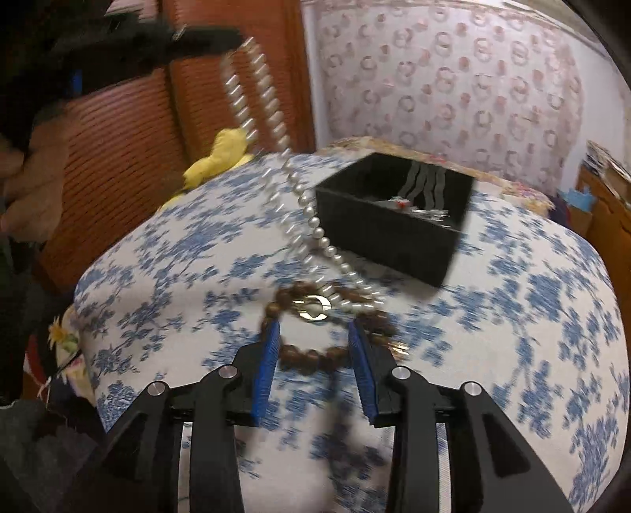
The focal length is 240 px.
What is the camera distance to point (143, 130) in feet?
1.936

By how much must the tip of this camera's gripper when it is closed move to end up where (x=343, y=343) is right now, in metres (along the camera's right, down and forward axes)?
(0.019, 0.015, 0.026)

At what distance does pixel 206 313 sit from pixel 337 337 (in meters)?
0.107

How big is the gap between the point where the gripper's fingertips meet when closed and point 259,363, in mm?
53

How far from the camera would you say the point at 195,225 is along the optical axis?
0.964 ft

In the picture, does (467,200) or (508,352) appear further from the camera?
(467,200)

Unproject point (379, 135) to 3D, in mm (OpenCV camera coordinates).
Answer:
(584, -1171, 1891)

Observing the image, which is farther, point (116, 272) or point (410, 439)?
point (116, 272)

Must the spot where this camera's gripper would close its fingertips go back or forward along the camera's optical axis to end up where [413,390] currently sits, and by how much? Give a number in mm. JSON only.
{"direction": "back", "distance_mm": 64}

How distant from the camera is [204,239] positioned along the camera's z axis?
10.41 inches

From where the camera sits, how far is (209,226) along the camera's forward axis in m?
0.286

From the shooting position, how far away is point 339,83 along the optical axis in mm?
1731

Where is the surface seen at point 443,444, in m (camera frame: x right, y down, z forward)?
(0.073, 0.100, 0.094)

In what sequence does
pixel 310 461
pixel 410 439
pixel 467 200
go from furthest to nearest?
pixel 467 200 > pixel 310 461 > pixel 410 439

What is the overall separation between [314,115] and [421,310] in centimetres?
230.6

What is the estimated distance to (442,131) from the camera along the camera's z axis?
1.559 meters

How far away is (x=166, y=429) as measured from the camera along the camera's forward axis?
47 millimetres

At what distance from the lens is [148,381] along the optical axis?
0.137 metres

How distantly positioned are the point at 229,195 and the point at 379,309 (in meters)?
0.289

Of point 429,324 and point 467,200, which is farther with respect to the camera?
point 467,200

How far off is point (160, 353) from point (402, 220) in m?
0.211

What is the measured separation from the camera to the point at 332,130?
209.2cm

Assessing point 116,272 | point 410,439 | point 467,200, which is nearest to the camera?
point 410,439

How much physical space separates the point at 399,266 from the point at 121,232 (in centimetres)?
90.1

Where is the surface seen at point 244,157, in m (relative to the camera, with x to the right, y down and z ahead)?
(-0.217, -0.341, 0.686)

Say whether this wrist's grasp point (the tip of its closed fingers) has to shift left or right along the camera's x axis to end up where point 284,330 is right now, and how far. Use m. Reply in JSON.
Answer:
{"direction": "left", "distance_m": 0.022}

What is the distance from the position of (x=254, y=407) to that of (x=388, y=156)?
0.923 feet
